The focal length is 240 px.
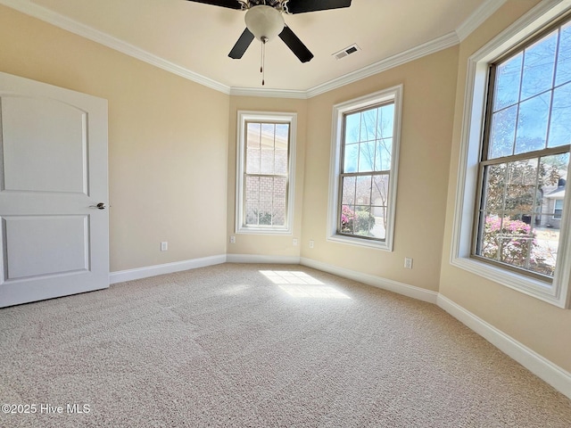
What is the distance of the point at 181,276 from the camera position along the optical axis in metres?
3.14

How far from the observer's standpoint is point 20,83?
2.10m

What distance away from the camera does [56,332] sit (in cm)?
178

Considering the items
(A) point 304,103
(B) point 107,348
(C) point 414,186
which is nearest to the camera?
(B) point 107,348

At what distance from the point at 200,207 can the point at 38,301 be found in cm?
192

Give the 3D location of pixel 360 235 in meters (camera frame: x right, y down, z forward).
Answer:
(1.04, 0.30, 3.29)

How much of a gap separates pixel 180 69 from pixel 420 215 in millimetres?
3498

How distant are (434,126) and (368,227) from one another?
4.53ft

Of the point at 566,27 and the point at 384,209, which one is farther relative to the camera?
the point at 384,209

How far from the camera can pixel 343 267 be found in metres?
3.35

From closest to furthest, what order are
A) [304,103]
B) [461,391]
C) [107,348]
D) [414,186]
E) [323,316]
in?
[461,391]
[107,348]
[323,316]
[414,186]
[304,103]

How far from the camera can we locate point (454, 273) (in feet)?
7.57

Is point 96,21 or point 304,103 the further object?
point 304,103

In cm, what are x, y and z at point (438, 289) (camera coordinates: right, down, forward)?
(161, 79, 251)

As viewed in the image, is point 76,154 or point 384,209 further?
point 384,209

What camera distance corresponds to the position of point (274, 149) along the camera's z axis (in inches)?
152

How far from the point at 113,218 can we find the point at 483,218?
385 centimetres

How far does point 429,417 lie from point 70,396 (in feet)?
5.97

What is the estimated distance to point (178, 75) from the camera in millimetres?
3189

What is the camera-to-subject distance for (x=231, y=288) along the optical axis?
2.79 metres

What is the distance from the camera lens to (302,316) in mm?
2166

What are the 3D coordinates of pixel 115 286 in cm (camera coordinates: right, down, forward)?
(-193, 83, 272)

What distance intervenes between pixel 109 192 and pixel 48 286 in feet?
3.54
